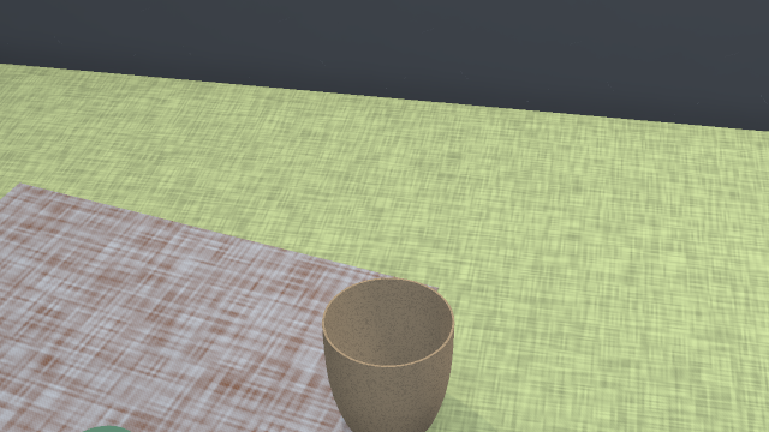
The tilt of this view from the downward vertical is 53°.
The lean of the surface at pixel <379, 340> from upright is 9°.
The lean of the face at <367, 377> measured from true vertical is 1°.
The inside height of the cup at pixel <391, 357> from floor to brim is 7.9 centimeters.
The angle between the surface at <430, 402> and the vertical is 7°.
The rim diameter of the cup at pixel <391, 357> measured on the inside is 8.4 centimeters.
